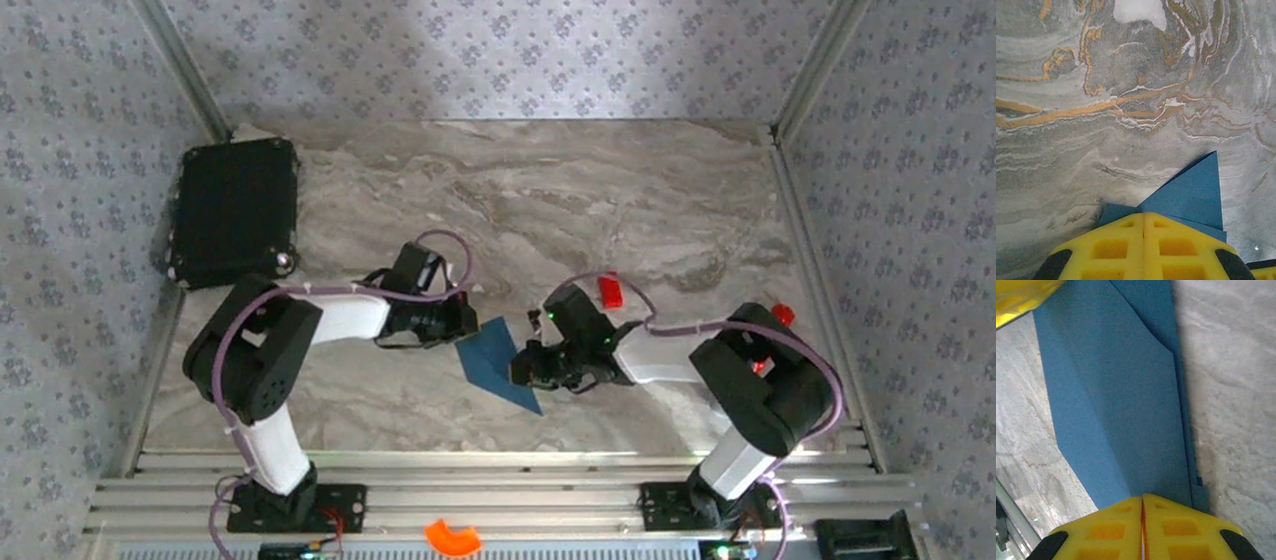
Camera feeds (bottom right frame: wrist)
(1) In a straight line, how far is the blue paper at 1124,408 from the fingertips? (Unit: centimeters)
Solution: 4.1 centimeters.
